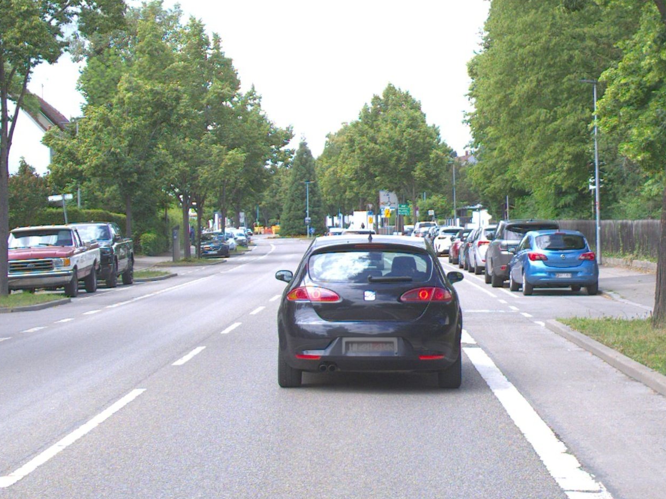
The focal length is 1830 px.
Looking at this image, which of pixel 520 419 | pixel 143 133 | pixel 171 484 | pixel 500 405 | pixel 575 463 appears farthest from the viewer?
pixel 143 133

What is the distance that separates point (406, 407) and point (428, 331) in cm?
101

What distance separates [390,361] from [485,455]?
12.9ft

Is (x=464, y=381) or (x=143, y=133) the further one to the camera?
(x=143, y=133)

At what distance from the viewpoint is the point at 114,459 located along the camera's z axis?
12.0 metres

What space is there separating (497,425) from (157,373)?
5768mm

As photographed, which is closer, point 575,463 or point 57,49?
point 575,463

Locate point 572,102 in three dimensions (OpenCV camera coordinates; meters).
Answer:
(8.63, -5.26, 65.92)

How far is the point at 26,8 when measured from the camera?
4186cm

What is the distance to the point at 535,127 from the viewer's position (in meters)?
65.8

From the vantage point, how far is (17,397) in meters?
16.8

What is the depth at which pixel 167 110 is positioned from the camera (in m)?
63.2

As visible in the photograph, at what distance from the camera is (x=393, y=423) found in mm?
14477

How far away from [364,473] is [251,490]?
1.04 meters

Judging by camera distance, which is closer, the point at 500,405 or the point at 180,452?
the point at 180,452

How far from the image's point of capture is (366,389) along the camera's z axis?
17.2 meters

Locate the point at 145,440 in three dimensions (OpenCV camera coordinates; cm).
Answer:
(-133, 135, 1306)

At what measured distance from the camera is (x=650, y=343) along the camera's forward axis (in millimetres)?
22754

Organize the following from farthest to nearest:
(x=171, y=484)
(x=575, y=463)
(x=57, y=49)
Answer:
(x=57, y=49), (x=575, y=463), (x=171, y=484)

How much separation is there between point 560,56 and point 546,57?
677 millimetres

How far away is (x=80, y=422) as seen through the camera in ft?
47.2

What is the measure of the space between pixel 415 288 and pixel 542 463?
4357 mm

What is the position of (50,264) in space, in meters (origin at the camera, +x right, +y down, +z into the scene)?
(-6.96, 0.37, 45.45)
